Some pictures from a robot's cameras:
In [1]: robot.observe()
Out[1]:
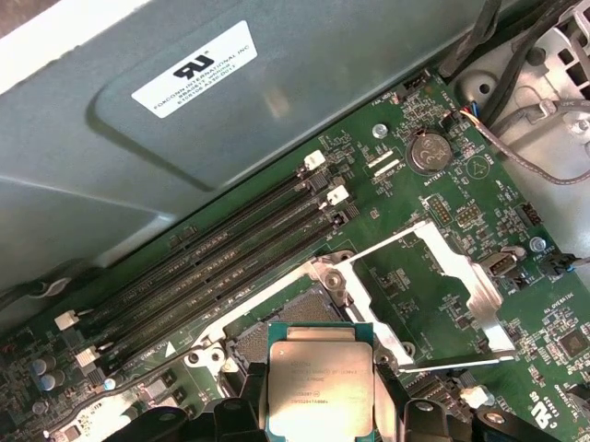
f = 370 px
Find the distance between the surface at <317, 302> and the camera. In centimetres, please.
18.5 cm
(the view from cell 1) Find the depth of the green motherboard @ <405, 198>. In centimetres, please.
19.1 cm
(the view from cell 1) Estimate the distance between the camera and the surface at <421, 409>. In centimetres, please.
10.4 cm
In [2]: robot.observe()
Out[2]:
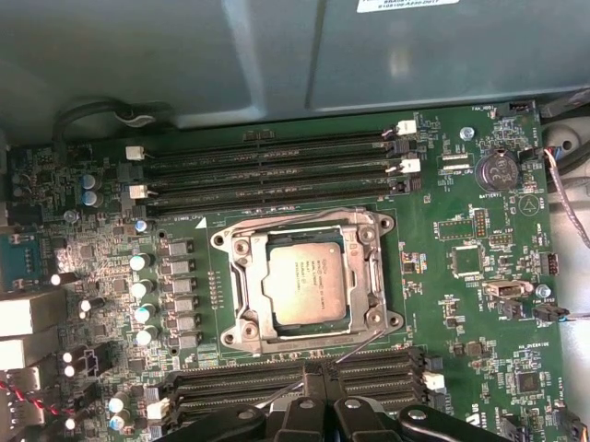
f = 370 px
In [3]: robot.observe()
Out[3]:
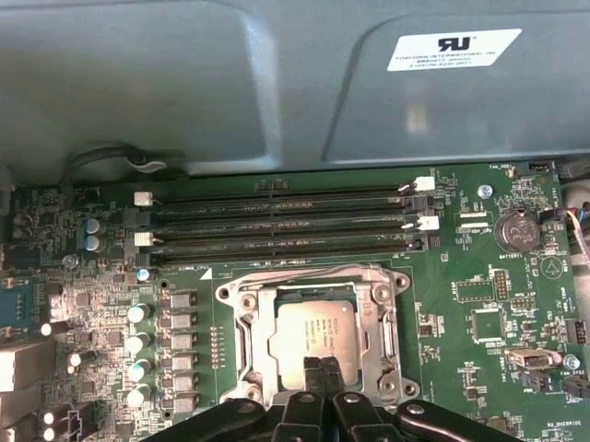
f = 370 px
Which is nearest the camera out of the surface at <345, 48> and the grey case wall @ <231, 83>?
the surface at <345, 48>
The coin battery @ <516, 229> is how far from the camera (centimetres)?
19.4 cm
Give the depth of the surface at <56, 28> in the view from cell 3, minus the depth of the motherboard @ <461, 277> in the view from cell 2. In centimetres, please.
-12.4 cm
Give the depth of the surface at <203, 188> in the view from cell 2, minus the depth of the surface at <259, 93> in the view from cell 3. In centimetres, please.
8.4 cm
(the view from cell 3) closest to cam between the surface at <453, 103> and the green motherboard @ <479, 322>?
the surface at <453, 103>
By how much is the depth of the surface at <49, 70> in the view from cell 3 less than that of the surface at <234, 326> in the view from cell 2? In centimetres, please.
10.4 cm
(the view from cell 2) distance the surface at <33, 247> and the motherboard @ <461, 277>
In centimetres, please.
24.3 cm
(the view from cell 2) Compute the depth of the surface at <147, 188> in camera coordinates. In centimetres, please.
19.2 cm
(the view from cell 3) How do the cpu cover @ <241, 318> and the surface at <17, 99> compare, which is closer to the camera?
the surface at <17, 99>
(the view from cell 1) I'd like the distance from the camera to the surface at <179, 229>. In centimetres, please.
19.2 cm
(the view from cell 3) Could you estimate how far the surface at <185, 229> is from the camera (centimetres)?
19.5 cm
